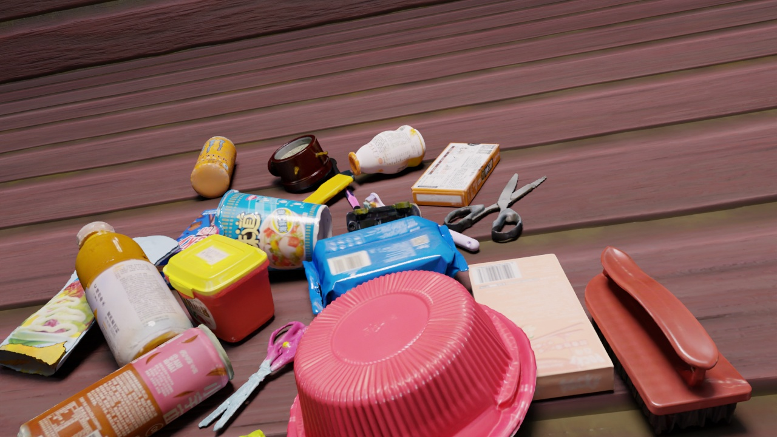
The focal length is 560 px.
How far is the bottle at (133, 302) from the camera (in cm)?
53.5
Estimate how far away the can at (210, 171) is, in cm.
91.0
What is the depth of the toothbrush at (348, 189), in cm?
81.0
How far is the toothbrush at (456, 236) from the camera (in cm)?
65.8
